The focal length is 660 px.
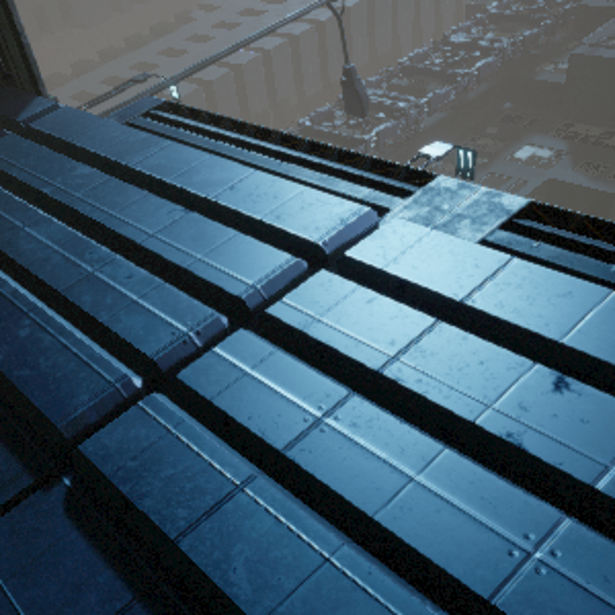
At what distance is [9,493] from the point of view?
439 cm

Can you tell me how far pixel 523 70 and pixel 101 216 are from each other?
3749 cm

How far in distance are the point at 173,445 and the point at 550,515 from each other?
232 cm

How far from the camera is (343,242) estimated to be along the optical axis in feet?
20.3

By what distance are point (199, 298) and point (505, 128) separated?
35.6 m

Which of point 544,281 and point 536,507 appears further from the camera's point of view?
point 544,281

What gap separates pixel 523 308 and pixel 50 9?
254 feet

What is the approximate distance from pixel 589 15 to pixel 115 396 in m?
43.8

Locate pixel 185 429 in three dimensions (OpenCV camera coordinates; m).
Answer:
(-0.87, 0.86, 4.45)

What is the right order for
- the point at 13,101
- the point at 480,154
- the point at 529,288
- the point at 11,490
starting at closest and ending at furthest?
the point at 11,490 → the point at 529,288 → the point at 13,101 → the point at 480,154

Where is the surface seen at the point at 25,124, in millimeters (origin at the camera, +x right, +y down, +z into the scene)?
(-4213, -2690, 9592)

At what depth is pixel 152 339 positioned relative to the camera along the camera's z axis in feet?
17.3

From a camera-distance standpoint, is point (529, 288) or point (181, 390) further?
point (529, 288)

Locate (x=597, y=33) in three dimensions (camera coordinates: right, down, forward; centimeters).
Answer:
(1417, -1347, 3849)

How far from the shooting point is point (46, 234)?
6.84m

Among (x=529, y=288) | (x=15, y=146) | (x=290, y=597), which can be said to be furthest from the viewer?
(x=15, y=146)

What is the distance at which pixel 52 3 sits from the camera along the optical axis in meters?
69.8

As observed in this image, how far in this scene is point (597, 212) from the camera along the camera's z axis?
33358 millimetres

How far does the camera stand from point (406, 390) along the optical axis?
458cm

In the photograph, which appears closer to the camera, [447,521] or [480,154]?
[447,521]

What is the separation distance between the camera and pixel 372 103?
37.1 m

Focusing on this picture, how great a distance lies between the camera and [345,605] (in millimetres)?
3369

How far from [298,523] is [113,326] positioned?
2.57 meters
